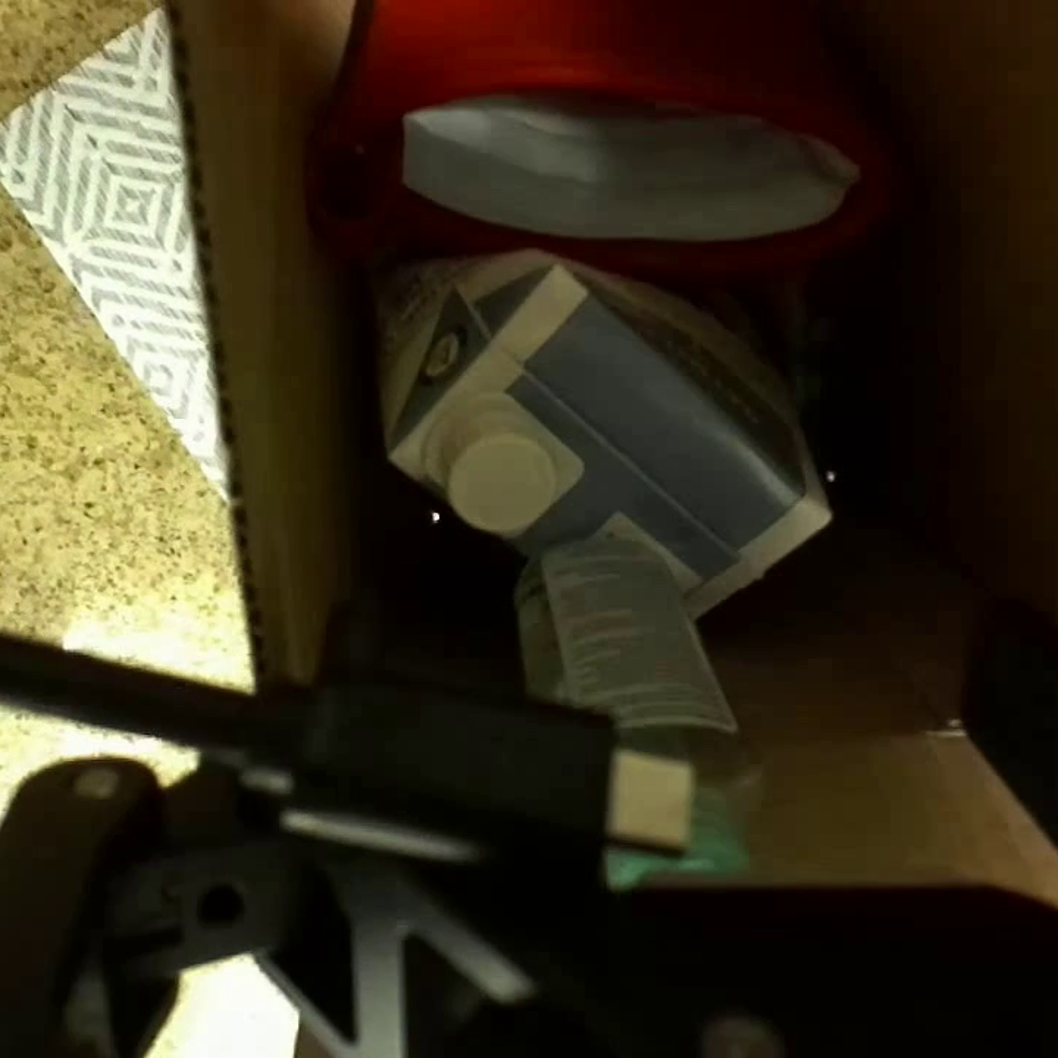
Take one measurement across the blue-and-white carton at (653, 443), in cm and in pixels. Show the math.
True span ≈ 11.8 cm
Opposite edges: (382, 348), (827, 504)
Span in the image = sqrt((827 - 382)^2 + (504 - 348)^2) = 472 px
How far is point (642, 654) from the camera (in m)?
0.209
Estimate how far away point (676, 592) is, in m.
0.233
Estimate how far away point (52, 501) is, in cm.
47.1
